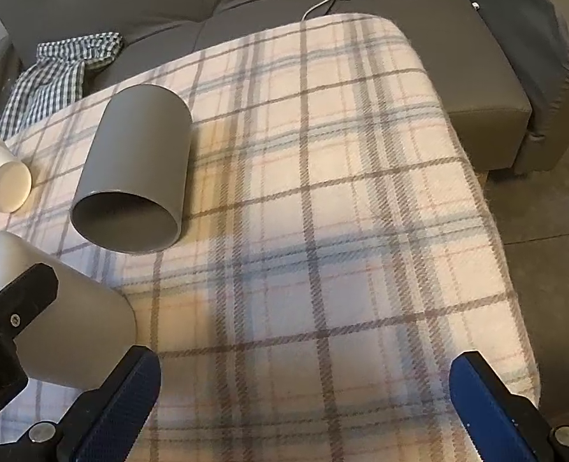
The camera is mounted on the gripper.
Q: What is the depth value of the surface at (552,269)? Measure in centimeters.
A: Approx. 62.3 cm
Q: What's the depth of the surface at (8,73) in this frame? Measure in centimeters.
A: Approx. 86.3 cm
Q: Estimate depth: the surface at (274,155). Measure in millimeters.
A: Approx. 265 mm
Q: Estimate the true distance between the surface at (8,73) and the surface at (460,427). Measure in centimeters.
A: Approx. 126.1 cm
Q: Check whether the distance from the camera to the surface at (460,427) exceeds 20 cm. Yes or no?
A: No
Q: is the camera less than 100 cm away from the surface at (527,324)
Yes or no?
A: Yes
